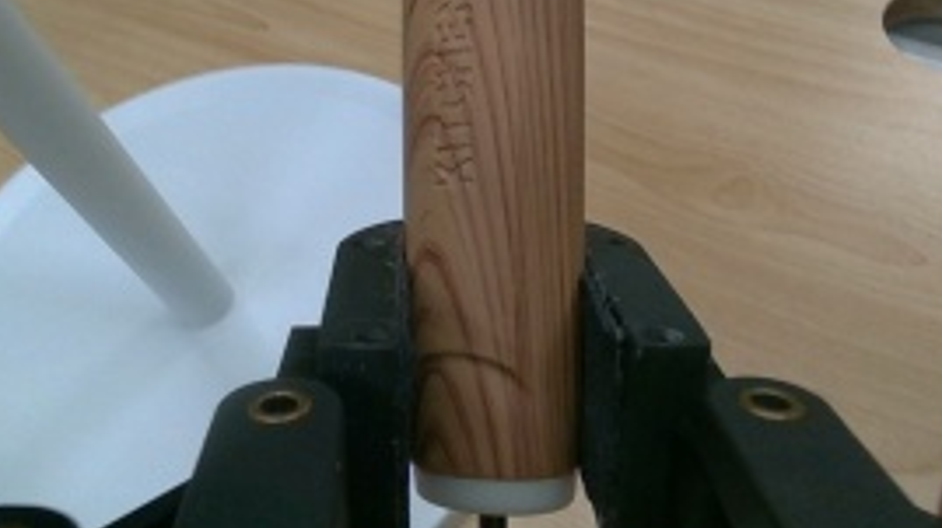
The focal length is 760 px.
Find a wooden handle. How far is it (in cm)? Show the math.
Position in the image: (495, 12)
Edge pixels: (407, 180), (583, 180)
Size in the image = 583 − 407 = 176 px
Actual size ≈ 2.1 cm
Depth = focal length × actual size ÷ size in the image = 760 × 2.1 ÷ 176 = 9.1 cm
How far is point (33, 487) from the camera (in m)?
0.219
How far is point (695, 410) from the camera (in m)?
0.076
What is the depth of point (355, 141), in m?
0.269
